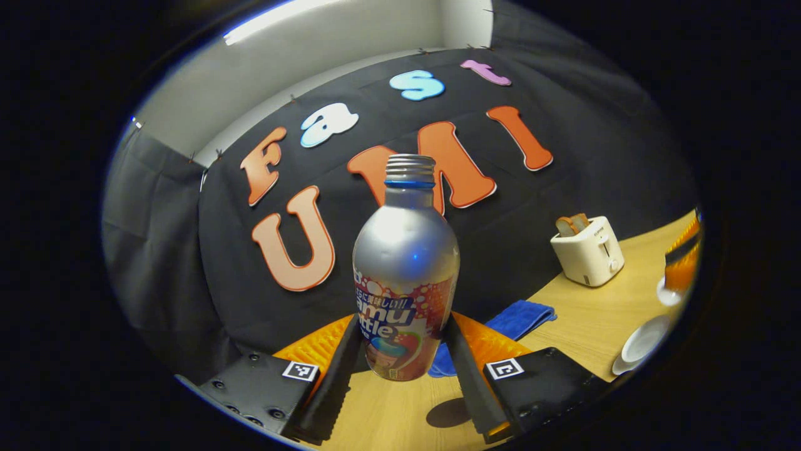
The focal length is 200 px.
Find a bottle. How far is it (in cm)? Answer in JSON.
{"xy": [404, 248], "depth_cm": 8.7}
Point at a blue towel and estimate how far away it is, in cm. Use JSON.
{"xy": [524, 315], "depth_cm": 38.3}
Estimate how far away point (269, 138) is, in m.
0.628
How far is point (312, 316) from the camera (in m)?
0.481
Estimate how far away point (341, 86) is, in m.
0.627
